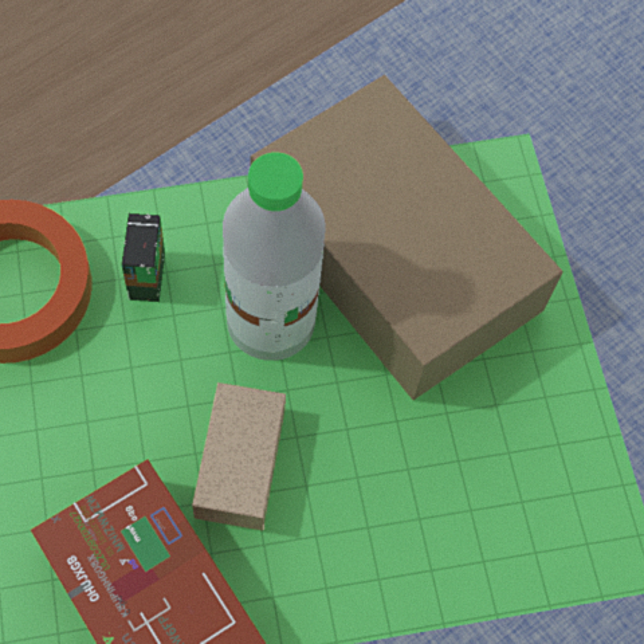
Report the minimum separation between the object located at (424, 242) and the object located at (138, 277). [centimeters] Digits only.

7

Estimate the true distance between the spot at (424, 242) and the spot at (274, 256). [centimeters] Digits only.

14

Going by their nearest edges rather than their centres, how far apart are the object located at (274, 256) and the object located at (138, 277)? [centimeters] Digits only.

5

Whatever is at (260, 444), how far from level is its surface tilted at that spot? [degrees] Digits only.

0

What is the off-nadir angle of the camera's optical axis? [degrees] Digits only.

25

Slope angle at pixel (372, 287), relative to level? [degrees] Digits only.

1

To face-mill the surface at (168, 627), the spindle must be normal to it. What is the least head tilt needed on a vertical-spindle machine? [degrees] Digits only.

0

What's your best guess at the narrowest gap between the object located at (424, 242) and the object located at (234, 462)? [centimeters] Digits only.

7

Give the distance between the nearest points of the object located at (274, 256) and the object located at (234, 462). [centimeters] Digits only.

3

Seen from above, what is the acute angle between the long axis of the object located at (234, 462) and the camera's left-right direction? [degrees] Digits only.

81

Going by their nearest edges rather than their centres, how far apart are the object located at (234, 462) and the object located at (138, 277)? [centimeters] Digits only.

8

